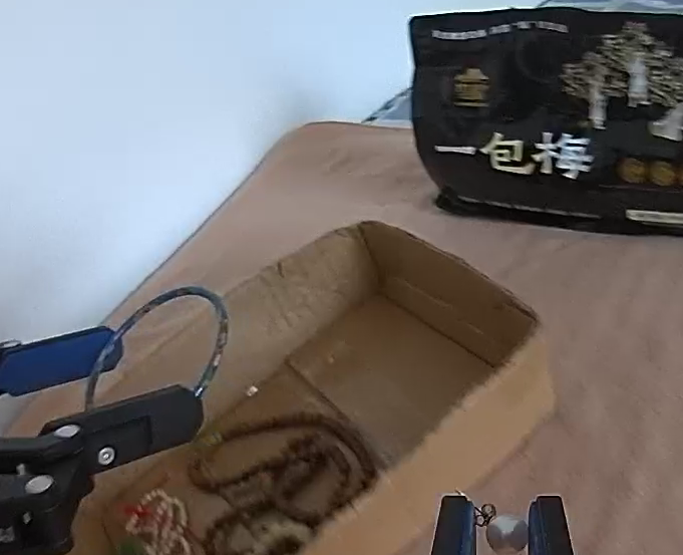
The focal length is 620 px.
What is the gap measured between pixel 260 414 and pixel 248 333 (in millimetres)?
50

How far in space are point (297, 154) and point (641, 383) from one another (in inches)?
16.98

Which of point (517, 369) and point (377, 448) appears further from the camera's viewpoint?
point (377, 448)

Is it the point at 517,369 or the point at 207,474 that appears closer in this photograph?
the point at 517,369

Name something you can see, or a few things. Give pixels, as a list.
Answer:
- small pearl earring (506, 534)

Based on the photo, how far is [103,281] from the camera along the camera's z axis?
21.43 inches

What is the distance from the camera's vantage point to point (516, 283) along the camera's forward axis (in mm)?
386

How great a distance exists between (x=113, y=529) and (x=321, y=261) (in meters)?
0.209

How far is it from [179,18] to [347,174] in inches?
8.93

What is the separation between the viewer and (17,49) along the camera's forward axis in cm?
43.8

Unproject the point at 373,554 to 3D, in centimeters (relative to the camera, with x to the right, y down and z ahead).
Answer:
(1.0, 12.0, 25.1)

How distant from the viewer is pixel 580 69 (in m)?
0.355

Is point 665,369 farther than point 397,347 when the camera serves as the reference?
No

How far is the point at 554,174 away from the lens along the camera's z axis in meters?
0.392

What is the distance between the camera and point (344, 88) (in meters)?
0.713

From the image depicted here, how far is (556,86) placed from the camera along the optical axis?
1.215 feet

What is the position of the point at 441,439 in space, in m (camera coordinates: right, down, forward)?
(0.039, 0.065, 0.241)

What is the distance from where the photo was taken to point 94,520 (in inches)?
13.49
